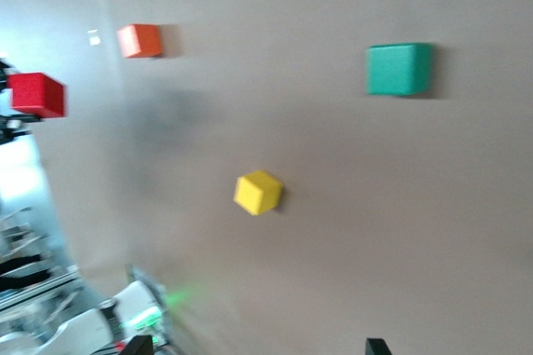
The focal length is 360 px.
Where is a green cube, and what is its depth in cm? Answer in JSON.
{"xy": [400, 68], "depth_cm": 36.3}
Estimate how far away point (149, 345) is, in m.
0.146
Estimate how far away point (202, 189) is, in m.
0.742
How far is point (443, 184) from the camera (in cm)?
42.5
